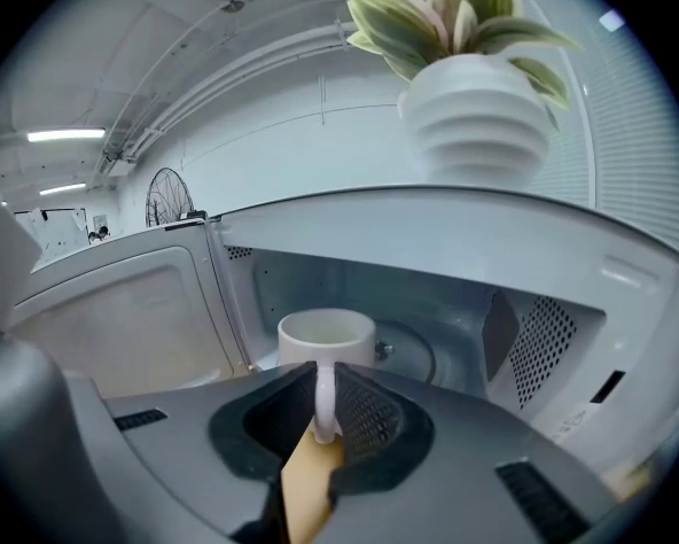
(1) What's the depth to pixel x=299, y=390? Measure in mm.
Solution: 85 mm
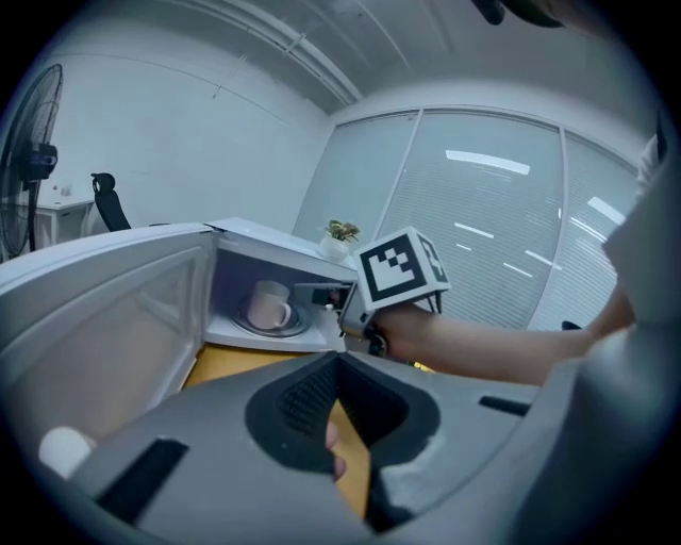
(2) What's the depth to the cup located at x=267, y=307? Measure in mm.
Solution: 319 mm
